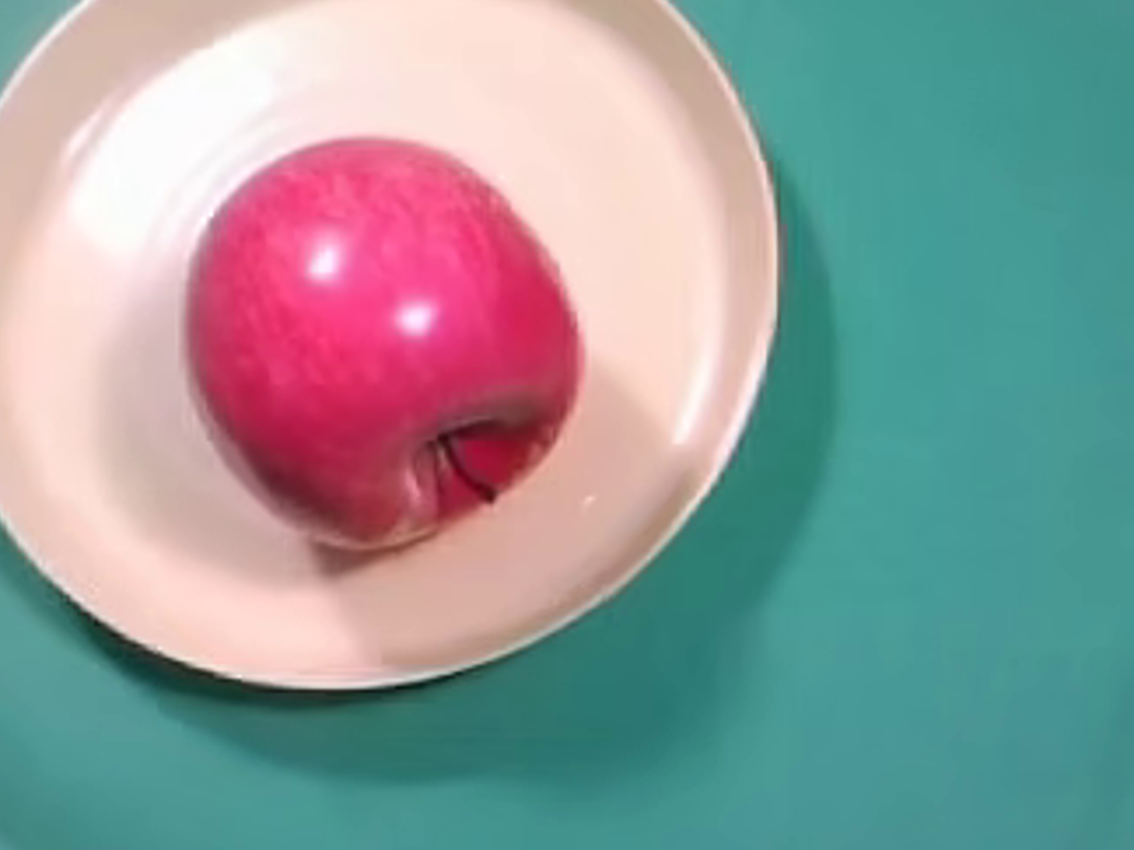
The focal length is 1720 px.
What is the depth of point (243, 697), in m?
0.373
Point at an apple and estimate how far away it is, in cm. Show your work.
Location: (386, 337)
Edges: (249, 180), (502, 488)
Span in pixels = √((502 − 249)² + (488 − 180)²) = 399 px
Physical span ≈ 7.7 cm
Distance from the camera = focal length × physical span / span in pixels = 1720 × 7.7 / 399 = 33.2 cm
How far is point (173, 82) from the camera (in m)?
0.400
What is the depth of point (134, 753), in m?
0.373
